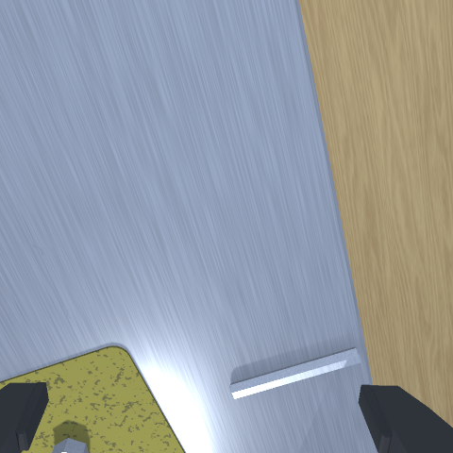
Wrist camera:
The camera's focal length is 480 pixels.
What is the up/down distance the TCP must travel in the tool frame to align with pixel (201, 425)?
136 mm down.
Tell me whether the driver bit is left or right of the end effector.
Right.
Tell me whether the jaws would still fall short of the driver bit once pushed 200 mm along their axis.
No.
